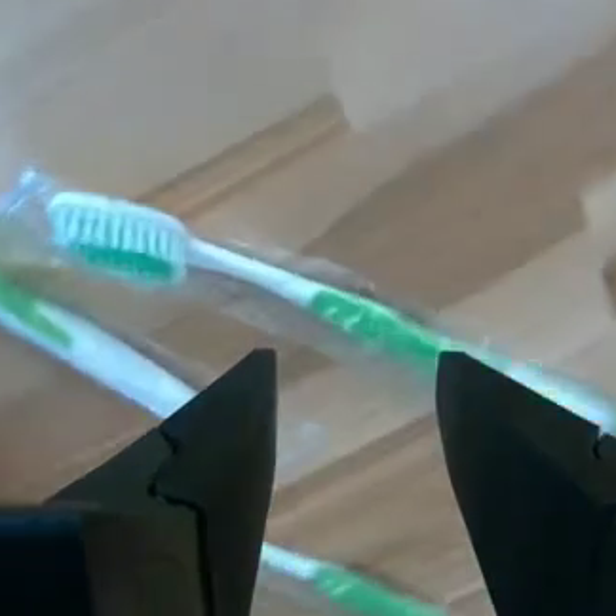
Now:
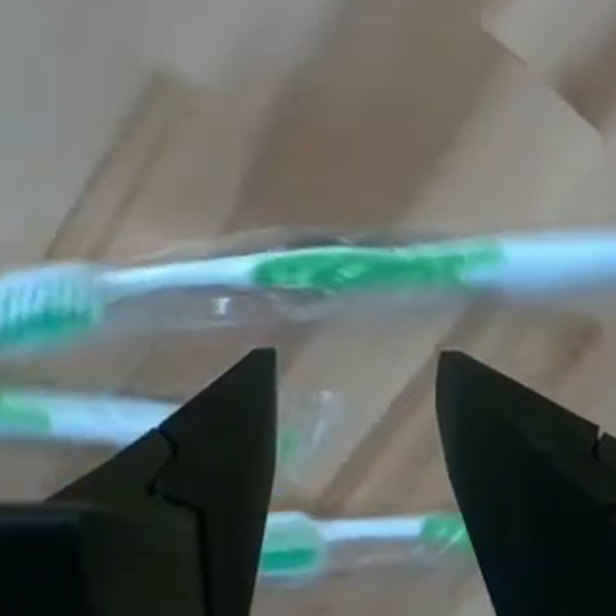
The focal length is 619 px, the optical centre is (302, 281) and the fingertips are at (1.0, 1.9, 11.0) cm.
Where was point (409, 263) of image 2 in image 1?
[429, 348]
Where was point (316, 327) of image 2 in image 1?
[333, 365]
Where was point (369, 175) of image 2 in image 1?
[437, 264]
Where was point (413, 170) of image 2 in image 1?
[471, 276]
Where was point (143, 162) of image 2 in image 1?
[274, 162]
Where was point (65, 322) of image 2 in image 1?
[152, 269]
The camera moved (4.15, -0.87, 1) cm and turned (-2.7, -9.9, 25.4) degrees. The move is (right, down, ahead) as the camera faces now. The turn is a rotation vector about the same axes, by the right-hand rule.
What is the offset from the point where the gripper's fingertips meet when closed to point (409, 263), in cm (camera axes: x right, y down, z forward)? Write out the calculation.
Same point in image 1: (429, 348)
Lens distortion: small
Corrected for the turn = (429, 348) rotated by (2.7, 9.9, -25.4) degrees = (553, 234)
Disparity in x = 553 - 409 = 144 px
Pixels from centre = 553 - 302 = 251 px
Depth = (focal length × move right - pixels from centre × move ahead) / disparity = (619 × 4.15 - 251 × 1) / 144 = (2568.85 - 251) / 144 = 2317.85 / 144 = 16.1 cm
Right of the camera = (x - centre x) × depth / focal length = (409 - 302) × 16.1 / 619 = 2.8 cm
Down from the camera = (y - centre y) × depth / focal length = (263 - 281) × 16.1 / 619 = -0.5 cm
From the fingertips = (right, down, depth) - fingertips = (2.8, -0.5, 16.1) - (1.0, 1.9, 11.0) = (1.8, -2.4, 5.1) cm
Between the fingers? no
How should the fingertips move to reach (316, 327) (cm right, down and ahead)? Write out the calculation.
Same point in image 1: (333, 365)
Lens distortion: small
Corrected for the turn = (333, 365) rotated by (2.7, 9.9, -25.4) degrees = (466, 293)
Disparity in x = 466 - 316 = 150 px
Pixels from centre = 466 - 302 = 164 px
Depth = (focal length × move right - pixels from centre × move ahead) / disparity = (619 × 4.15 - 164 × 1) / 150 = (2568.85 - 164) / 150 = 2404.85 / 150 = 16.0 cm
Right of the camera = (x - centre x) × depth / focal length = (316 - 302) × 16.0 / 619 = 0.4 cm
Down from the camera = (y - centre y) × depth / focal length = (327 - 281) × 16.0 / 619 = 1.2 cm
From the fingertips = (right, down, depth) - fingertips = (0.4, 1.2, 16.0) - (1.0, 1.9, 11.0) = (-0.6, -0.7, 5.0) cm
Between the fingers? no
